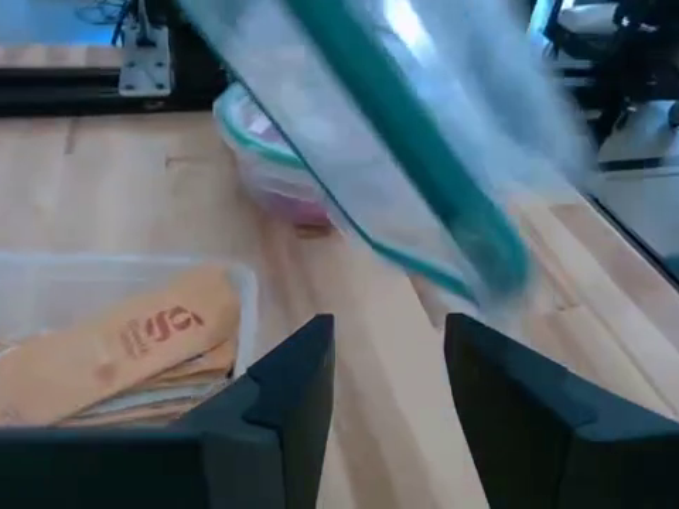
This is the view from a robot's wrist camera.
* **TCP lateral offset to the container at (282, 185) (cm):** left 6.5
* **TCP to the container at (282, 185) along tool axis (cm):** 24.7
